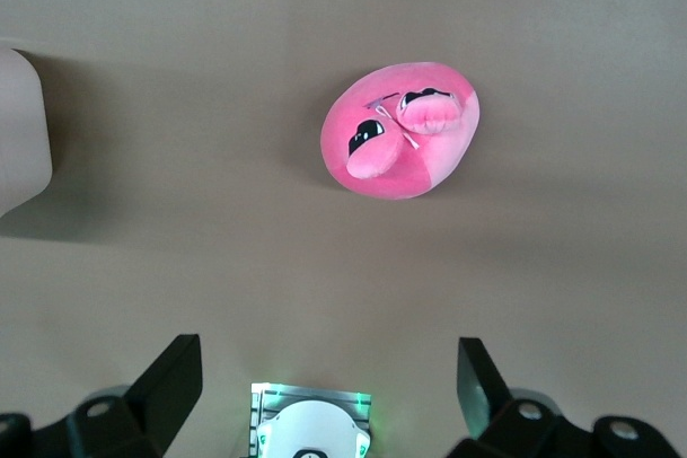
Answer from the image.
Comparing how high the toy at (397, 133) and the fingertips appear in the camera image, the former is higher.
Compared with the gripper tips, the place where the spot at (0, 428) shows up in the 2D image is lower.
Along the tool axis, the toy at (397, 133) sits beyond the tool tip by 0.233m.
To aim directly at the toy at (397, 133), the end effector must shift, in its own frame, up.
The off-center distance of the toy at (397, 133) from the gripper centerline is 0.043m to the right.
